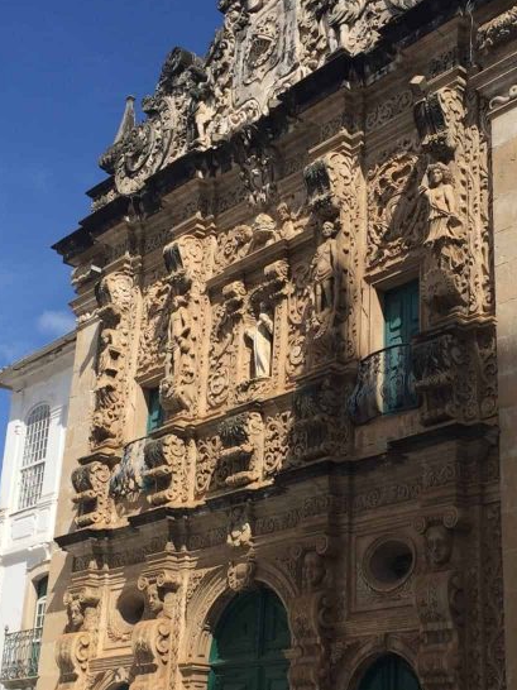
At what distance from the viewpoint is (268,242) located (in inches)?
676

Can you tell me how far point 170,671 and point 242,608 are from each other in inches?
54.1

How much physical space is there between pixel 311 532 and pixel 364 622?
135cm

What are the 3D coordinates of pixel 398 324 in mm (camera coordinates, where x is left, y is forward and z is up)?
(-1823, 14977, 271)

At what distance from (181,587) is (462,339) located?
5903mm

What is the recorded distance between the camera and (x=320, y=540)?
14085mm

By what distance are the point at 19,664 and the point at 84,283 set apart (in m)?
7.07

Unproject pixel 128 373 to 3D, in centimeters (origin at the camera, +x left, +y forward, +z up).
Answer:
(216, 1942, -48)

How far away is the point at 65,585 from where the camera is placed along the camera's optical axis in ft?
62.3

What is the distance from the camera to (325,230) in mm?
15697

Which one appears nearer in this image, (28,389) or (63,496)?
(63,496)

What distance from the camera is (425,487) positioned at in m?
13.0

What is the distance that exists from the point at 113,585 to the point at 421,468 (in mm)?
6617

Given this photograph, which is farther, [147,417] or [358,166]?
[147,417]

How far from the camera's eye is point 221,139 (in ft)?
61.2

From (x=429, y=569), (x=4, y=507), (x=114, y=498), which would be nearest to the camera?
(x=429, y=569)

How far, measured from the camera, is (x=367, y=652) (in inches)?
524

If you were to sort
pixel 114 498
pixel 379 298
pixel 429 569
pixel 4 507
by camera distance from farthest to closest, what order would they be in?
pixel 4 507
pixel 114 498
pixel 379 298
pixel 429 569

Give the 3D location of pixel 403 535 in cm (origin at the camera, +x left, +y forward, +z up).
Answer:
(-170, 1339, -223)

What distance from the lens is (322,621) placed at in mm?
13777

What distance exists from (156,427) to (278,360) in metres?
3.38

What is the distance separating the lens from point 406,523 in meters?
13.4

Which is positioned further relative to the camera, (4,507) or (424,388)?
(4,507)
